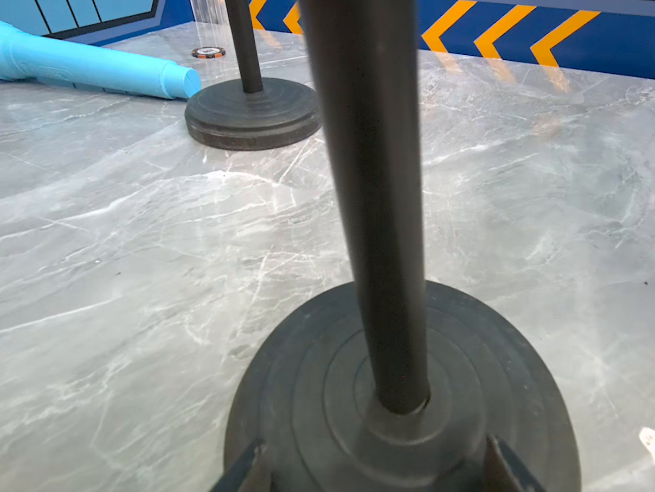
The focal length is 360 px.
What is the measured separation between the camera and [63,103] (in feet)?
1.220

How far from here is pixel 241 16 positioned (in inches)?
11.13

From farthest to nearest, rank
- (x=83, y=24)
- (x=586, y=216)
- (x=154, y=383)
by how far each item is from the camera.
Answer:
(x=83, y=24), (x=586, y=216), (x=154, y=383)

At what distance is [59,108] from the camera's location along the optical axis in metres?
0.363

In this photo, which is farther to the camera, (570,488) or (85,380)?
(85,380)

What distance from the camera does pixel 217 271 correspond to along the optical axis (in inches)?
7.62

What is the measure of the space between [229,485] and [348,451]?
0.032 meters

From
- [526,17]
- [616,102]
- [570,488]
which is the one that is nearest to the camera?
[570,488]

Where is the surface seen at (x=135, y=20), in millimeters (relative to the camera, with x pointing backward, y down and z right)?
(-611, -322, -288)

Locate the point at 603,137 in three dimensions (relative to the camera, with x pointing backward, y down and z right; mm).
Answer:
(-286, -88, 239)

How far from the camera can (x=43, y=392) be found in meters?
0.151

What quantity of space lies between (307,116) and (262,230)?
12.5 centimetres

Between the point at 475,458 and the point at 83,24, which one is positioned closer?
the point at 475,458

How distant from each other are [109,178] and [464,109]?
0.297 meters

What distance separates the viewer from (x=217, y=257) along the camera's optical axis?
0.660ft

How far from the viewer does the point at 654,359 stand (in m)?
0.135

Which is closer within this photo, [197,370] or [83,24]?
[197,370]

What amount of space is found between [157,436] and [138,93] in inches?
13.11

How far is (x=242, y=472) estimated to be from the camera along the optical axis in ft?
0.262

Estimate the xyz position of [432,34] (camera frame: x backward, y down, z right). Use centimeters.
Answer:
(-56.0, -31.2, 16.8)

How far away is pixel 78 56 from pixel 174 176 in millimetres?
206

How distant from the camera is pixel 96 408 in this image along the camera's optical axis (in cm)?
14.4

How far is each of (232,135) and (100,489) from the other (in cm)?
21.9
